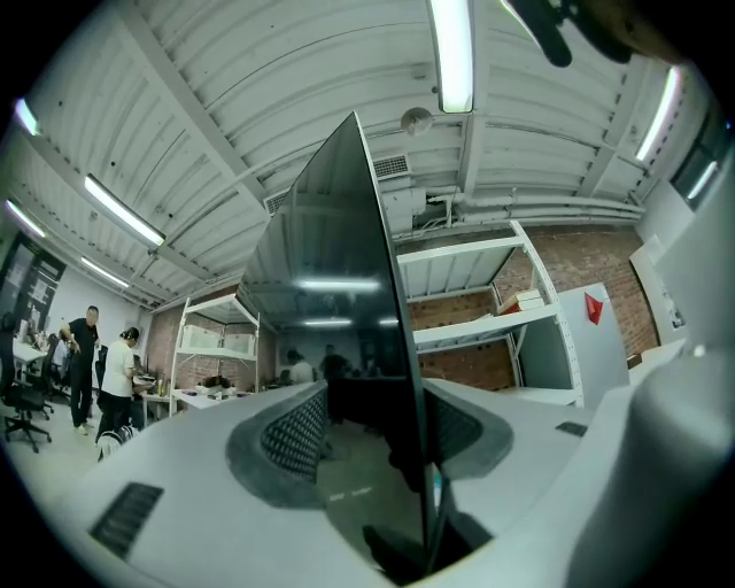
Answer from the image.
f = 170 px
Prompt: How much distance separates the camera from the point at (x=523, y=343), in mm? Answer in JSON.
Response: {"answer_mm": 959}

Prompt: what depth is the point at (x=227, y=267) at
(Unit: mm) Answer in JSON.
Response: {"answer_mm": 2460}

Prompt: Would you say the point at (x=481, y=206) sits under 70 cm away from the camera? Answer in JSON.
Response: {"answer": false}

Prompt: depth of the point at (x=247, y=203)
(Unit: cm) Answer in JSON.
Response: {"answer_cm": 151.5}

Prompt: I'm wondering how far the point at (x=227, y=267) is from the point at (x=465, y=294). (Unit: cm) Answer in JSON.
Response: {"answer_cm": 340.8}

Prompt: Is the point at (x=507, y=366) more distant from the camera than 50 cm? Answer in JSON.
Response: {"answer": true}

